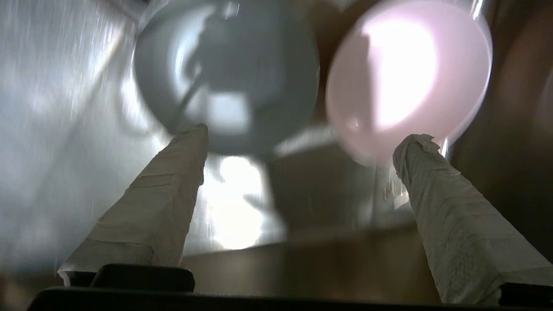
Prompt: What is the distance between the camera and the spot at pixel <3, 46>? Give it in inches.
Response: 7.8 in.

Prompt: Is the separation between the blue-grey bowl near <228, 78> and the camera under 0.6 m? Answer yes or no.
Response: Yes.

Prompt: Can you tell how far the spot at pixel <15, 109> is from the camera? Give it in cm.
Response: 21.8 cm.

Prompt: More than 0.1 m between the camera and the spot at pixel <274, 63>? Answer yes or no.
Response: Yes.

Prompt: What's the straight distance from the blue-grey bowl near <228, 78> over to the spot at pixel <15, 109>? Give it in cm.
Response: 17.0 cm.

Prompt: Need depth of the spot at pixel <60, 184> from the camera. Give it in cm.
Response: 25.1 cm.

